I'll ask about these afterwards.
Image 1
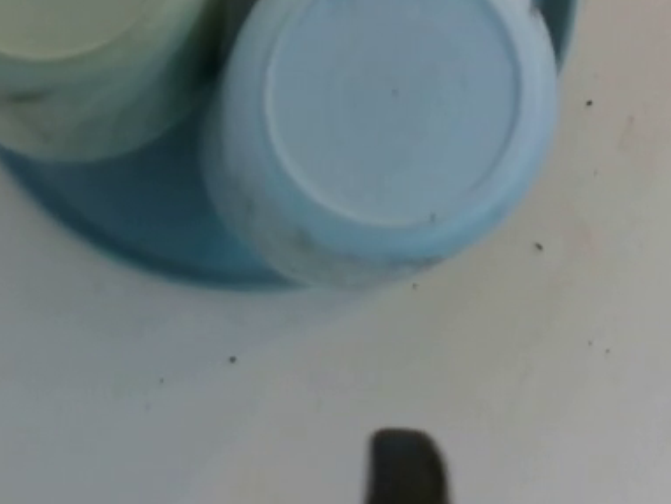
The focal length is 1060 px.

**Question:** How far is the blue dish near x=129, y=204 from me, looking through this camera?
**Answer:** 33.5 cm

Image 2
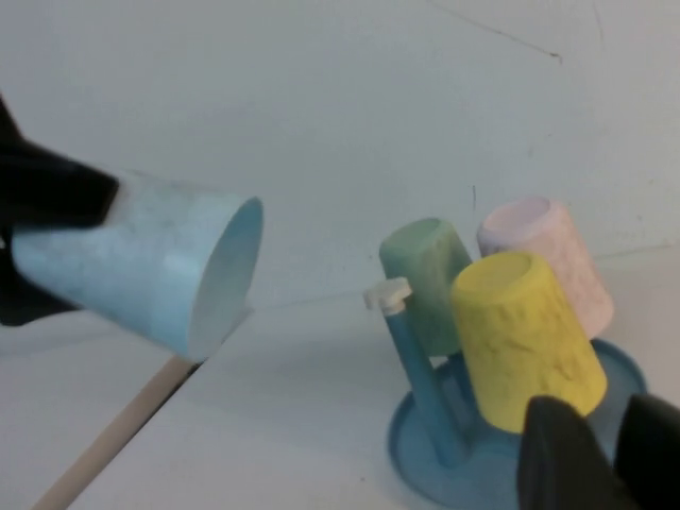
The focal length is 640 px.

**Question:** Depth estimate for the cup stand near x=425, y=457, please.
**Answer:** 47.2 cm

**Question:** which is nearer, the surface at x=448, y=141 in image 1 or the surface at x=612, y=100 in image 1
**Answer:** The surface at x=448, y=141 in image 1

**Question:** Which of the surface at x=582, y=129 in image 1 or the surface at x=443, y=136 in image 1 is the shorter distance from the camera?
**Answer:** The surface at x=443, y=136 in image 1

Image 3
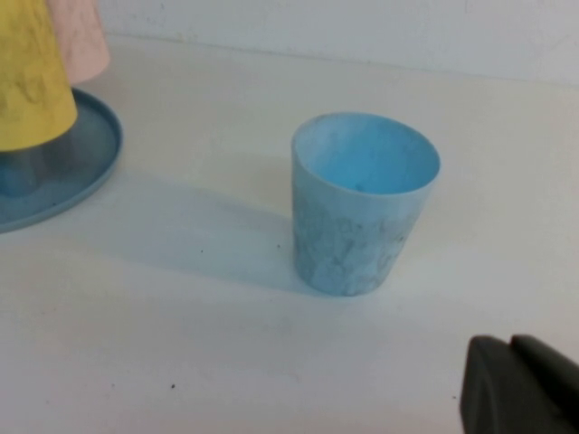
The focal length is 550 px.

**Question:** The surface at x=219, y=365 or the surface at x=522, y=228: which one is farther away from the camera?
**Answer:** The surface at x=522, y=228

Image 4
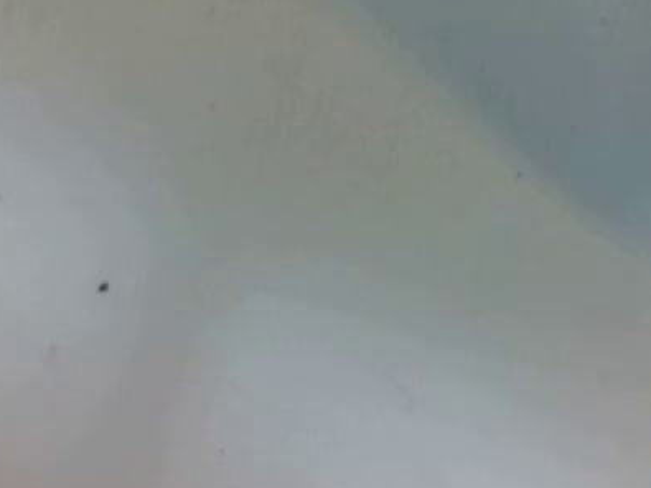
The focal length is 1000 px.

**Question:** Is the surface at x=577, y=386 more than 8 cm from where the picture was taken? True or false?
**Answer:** True

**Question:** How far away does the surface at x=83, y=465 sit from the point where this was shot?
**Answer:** 21.3 cm

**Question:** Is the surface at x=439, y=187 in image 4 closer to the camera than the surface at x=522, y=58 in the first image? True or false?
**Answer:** True

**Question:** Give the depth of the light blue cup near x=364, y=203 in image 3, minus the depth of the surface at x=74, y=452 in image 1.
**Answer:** -7.7 cm

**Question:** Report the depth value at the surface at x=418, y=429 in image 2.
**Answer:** 50.2 cm

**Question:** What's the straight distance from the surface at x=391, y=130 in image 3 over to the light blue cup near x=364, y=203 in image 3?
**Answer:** 6.9 cm

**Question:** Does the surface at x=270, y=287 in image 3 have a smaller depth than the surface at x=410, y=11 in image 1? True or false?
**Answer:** False

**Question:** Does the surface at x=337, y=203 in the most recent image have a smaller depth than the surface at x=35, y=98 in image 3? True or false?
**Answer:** True

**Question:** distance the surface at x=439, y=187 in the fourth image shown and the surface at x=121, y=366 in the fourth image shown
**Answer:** 7.4 cm

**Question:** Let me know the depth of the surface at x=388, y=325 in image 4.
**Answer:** 19.1 cm

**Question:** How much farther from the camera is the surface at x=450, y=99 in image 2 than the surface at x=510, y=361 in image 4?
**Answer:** 40.5 cm

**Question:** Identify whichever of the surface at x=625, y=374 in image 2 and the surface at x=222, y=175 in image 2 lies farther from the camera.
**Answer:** The surface at x=222, y=175 in image 2

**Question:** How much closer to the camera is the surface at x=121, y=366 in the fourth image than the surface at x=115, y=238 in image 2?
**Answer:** 5.7 cm

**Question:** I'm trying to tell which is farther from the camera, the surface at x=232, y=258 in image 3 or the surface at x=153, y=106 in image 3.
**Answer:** The surface at x=153, y=106 in image 3

